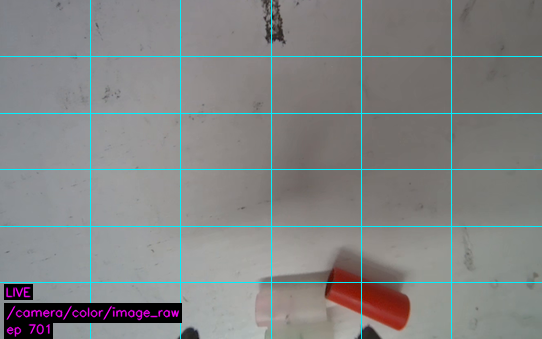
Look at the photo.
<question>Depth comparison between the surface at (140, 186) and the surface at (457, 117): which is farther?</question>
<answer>The surface at (140, 186).</answer>
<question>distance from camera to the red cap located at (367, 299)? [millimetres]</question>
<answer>127mm.</answer>
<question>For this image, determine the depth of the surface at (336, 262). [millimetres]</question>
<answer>142mm.</answer>
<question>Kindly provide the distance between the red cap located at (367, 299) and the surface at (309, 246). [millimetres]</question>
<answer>37mm.</answer>
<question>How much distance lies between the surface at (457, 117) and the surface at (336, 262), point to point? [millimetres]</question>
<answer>92mm.</answer>
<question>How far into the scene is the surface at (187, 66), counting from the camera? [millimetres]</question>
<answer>154mm.</answer>
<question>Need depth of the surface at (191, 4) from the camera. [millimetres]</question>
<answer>155mm.</answer>
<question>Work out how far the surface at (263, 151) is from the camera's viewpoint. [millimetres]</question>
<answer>148mm.</answer>
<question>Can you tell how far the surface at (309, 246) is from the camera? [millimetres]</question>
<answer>144mm.</answer>
